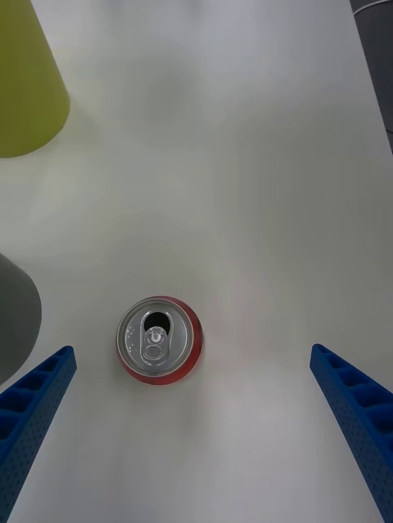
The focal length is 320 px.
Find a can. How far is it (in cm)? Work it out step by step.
Position in the image: (155, 340)
Edges: (160, 296), (160, 384)
Apparent size = 384 - 296 = 88 px
Physical size: about 6.3 cm
Distance from the camera = focal length * physical size / apparent size = 320 * 6.3 / 88 = 22.9 cm
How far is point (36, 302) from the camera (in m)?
0.358
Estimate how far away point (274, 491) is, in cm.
29.6
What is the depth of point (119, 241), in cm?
39.0
